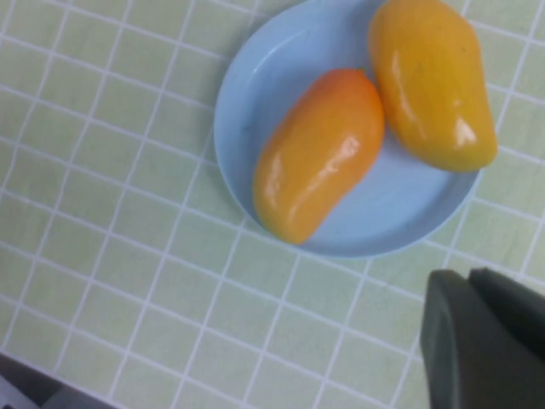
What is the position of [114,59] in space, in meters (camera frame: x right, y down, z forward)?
(-0.124, -0.124, 0.413)

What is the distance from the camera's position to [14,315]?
16.04 inches

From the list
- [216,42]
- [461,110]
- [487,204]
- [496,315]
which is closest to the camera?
[496,315]

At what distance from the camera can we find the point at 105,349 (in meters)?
0.393

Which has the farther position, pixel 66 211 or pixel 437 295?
pixel 66 211

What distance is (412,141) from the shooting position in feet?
1.104

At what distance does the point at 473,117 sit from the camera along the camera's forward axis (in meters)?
0.318

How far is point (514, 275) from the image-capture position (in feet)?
1.173

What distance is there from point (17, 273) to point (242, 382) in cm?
19.7

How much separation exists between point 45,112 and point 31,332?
0.174 m

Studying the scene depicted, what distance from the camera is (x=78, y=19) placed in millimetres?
420

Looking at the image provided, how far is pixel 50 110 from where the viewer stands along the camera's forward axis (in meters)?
0.418

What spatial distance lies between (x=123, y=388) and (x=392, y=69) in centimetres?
29.6

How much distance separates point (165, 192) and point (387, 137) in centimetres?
17.1

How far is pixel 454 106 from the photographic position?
0.318 metres

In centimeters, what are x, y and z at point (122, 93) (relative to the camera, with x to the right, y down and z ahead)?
(-11.7, -9.6, 40.9)

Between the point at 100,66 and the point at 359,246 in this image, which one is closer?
the point at 359,246

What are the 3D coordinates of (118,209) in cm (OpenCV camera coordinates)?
(-11.8, -0.5, 40.2)

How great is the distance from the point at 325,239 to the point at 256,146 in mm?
86

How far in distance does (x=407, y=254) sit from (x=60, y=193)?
27.0 centimetres

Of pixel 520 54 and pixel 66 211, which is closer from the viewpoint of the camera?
pixel 520 54

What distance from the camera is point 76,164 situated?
41.0 cm

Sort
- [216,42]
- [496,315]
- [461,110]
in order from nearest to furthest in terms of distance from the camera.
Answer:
[496,315] → [461,110] → [216,42]
